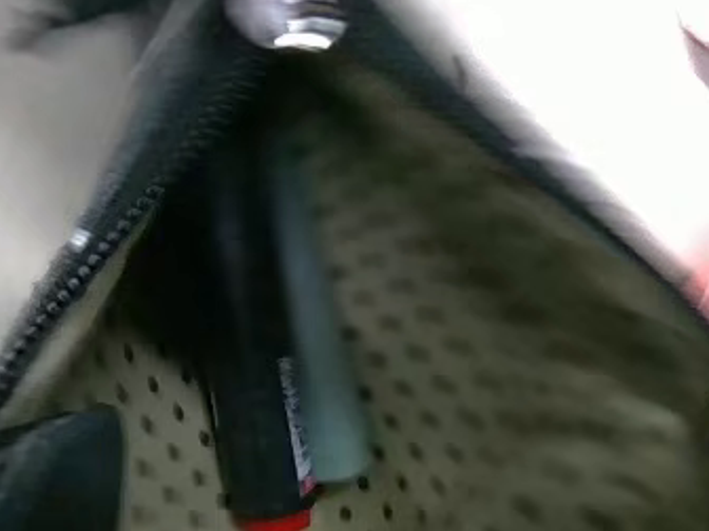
### Locate a red marker and estimate the distance from the camera (metres).
(252, 416), 0.16 m

### distance pixel (659, 43) and pixel (688, 361)
Answer in metres. Roughly is fine.
Roughly 0.30 m

